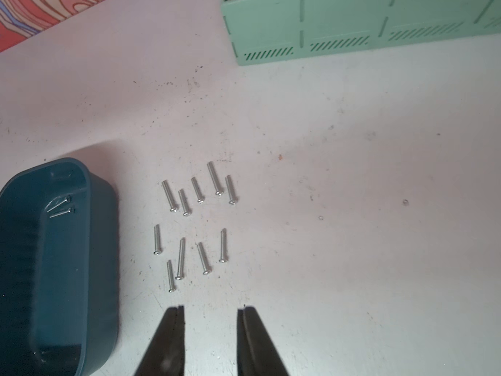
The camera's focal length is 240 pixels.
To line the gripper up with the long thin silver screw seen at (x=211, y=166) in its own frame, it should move 0.4 inches left and 1.4 inches down.
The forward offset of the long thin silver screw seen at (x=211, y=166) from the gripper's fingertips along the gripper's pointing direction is 8.9 inches.
